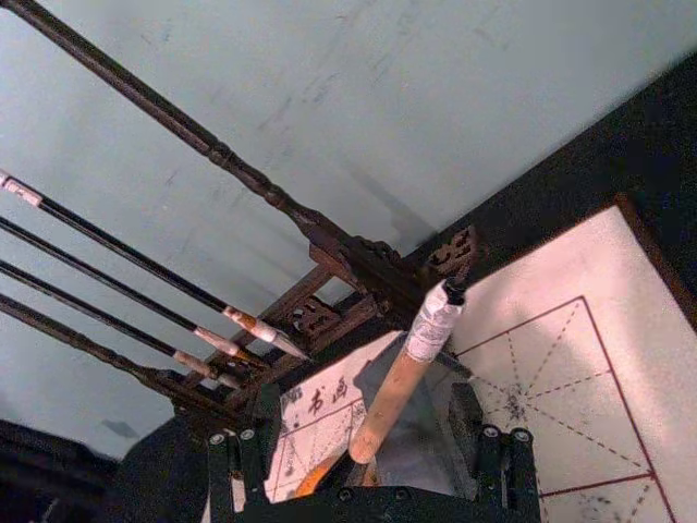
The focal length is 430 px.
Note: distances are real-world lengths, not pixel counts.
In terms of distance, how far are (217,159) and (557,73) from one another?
0.247 metres

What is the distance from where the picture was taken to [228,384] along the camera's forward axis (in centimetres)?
37.9

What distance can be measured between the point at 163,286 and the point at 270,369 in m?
0.207

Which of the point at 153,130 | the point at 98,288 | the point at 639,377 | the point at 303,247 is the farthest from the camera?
the point at 98,288

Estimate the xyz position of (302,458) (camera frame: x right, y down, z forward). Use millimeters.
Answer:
(-39, 173, 377)

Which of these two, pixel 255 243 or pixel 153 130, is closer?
pixel 153 130

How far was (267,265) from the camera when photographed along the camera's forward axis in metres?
0.470

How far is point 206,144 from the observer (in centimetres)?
24.1

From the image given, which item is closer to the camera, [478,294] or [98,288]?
[478,294]

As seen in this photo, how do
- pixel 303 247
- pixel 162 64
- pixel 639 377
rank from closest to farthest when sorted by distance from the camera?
pixel 639 377
pixel 162 64
pixel 303 247

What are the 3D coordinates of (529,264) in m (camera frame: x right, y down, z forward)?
(0.125, 0.001, 0.291)

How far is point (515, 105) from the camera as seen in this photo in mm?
325

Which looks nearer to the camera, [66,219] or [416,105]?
[66,219]

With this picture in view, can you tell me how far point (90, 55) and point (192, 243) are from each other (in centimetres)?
25.8

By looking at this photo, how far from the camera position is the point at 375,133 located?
0.352 metres

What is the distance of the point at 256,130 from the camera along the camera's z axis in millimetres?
358

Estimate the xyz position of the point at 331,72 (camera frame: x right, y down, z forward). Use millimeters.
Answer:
(-11, -142, 321)

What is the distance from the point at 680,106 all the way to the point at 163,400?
75.4 cm

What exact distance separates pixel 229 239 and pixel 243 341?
135mm

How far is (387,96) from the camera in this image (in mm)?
329

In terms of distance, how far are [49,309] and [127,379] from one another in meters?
0.170

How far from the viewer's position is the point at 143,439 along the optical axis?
2.677 ft

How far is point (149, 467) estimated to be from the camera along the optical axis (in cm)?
69.7
